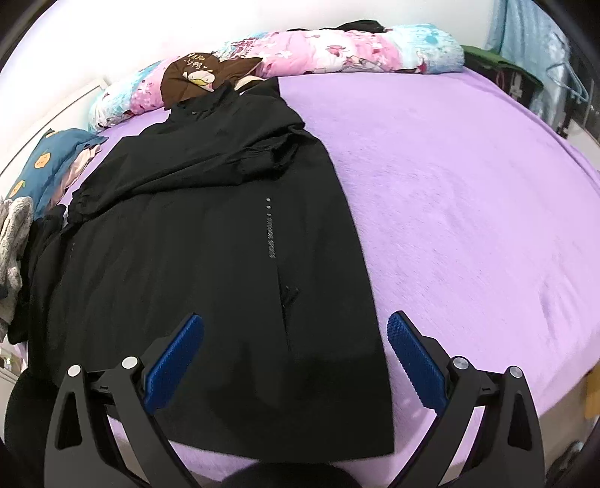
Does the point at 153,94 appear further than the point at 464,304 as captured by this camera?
Yes

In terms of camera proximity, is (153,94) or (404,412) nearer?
(404,412)

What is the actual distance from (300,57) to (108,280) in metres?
0.890

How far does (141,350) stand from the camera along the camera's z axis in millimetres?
173

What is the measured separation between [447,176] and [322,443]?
34.3 cm

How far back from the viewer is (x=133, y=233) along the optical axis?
0.264 metres

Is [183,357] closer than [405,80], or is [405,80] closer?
[183,357]

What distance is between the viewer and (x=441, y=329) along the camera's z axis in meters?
0.159

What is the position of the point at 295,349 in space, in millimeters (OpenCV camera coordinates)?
(0, 76, 168)

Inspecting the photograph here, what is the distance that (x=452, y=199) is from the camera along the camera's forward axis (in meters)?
0.238

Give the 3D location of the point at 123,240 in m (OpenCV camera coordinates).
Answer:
(-0.241, -0.016, 0.259)

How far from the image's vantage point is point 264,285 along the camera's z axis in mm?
201

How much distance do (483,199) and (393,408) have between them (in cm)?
27.8

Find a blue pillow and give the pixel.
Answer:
(49, 158)

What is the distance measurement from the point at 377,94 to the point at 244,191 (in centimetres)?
48.0

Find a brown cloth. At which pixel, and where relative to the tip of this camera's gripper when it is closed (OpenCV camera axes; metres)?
[203, 75], offset (-0.348, -0.694, 0.496)

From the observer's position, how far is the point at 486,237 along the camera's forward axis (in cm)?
19.9

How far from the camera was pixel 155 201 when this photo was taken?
298mm

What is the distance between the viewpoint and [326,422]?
5.21 inches
